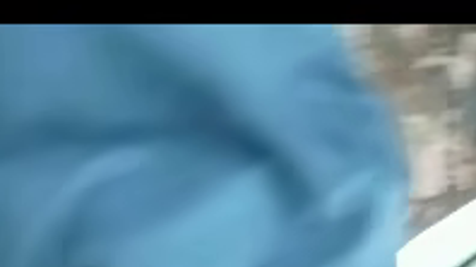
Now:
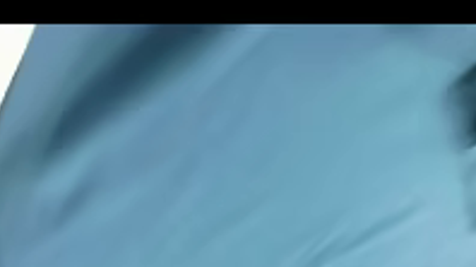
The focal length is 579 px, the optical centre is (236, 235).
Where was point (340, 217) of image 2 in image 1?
out of view
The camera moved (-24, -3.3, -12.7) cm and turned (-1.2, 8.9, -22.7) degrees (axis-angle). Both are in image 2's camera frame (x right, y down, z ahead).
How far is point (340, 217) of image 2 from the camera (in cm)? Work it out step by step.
Same point in image 1: out of view, so can't triangulate
Depth ≈ 35.3 cm
